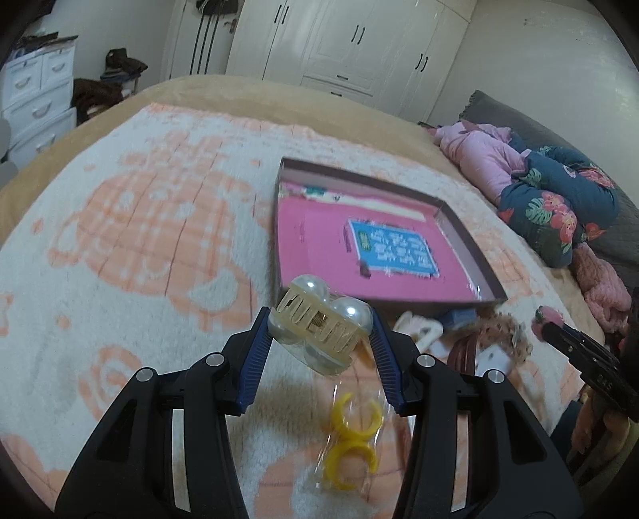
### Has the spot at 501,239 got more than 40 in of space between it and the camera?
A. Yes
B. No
B

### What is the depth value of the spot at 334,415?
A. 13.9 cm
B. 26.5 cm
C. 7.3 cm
A

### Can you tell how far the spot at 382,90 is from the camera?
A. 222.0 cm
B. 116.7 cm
A

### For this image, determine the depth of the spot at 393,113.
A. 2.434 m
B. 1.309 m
A

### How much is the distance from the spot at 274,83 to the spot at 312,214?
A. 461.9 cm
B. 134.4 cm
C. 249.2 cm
B

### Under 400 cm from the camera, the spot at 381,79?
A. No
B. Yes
B

